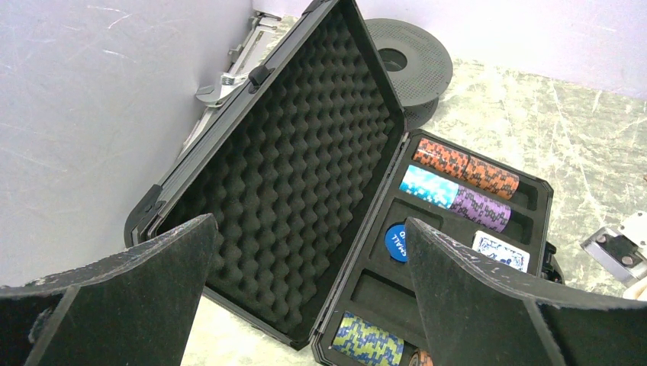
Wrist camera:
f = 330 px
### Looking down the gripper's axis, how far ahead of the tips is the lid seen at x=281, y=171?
About 0.137 m.

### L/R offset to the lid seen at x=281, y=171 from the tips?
Close to 0.036 m left.

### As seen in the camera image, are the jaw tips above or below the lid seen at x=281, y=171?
In the camera image, the jaw tips are below the lid seen at x=281, y=171.

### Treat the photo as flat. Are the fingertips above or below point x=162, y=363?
The fingertips appear above point x=162, y=363 in the photo.

